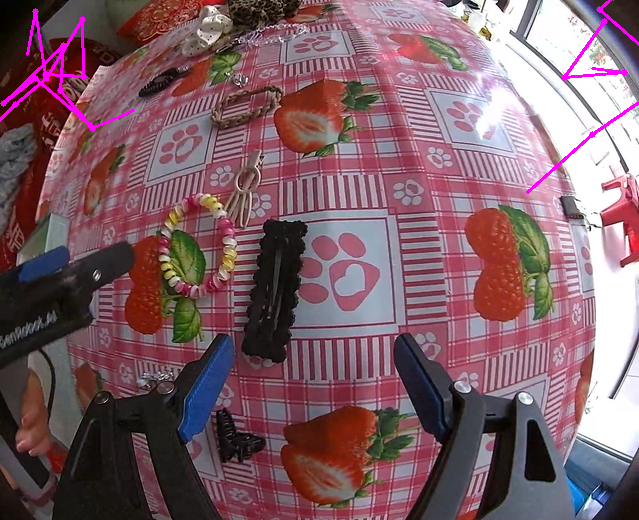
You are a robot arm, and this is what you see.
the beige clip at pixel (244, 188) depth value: 153 millimeters
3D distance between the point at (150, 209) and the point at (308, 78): 177 millimeters
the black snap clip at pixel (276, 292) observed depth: 137 millimeters
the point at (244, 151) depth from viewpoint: 162 millimeters
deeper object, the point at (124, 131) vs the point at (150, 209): The point at (124, 131)
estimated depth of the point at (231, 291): 147 millimeters
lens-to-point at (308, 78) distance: 167 millimeters
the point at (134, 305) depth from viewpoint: 156 millimeters
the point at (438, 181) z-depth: 139 millimeters
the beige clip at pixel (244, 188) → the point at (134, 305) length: 125 millimeters
